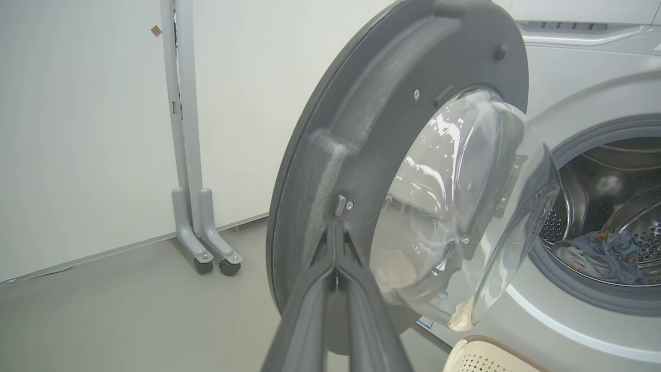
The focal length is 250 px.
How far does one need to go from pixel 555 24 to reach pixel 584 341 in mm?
545

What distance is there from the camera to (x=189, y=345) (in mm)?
482

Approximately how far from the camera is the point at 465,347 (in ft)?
1.833

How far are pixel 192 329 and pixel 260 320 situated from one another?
0.136 m

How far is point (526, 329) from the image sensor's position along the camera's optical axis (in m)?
0.497

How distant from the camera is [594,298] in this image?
0.421m

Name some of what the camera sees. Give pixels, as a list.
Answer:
- open door [331, 128]

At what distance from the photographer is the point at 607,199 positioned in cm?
58.7

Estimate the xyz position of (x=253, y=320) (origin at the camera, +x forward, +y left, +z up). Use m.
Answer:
(0.554, 0.172, -0.270)

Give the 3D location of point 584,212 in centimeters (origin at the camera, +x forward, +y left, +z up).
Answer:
(62.2, -64.7, -3.7)

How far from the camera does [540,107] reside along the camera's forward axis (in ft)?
1.255

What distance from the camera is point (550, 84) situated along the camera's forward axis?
36.5 cm

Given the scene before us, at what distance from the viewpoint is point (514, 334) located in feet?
1.685

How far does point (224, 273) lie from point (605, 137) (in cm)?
78.0

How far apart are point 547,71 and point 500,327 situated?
1.626 feet
